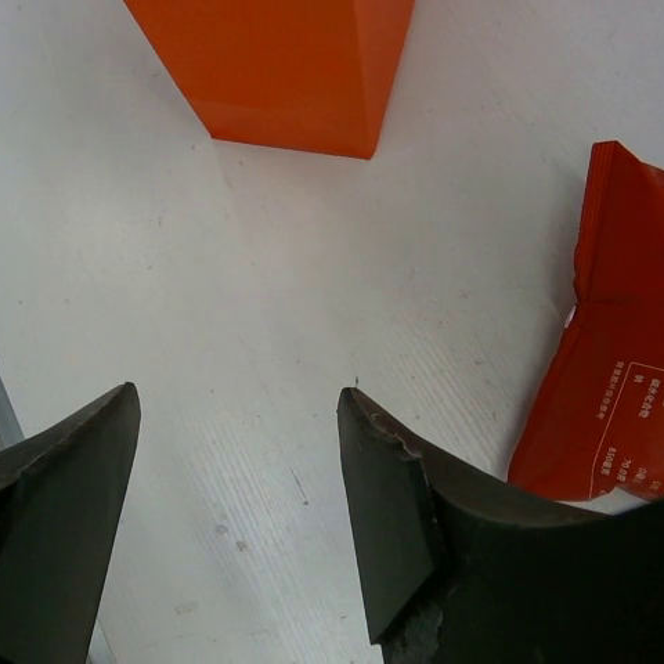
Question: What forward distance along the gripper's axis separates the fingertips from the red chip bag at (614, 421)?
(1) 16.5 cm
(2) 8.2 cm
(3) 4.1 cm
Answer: 3

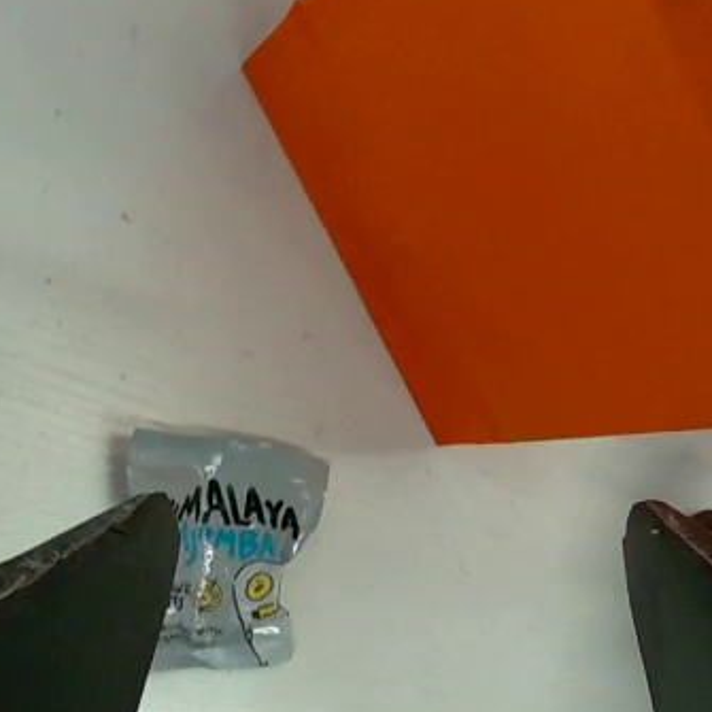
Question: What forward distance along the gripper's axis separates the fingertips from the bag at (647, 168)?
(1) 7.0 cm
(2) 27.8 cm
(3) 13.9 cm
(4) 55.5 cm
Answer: 3

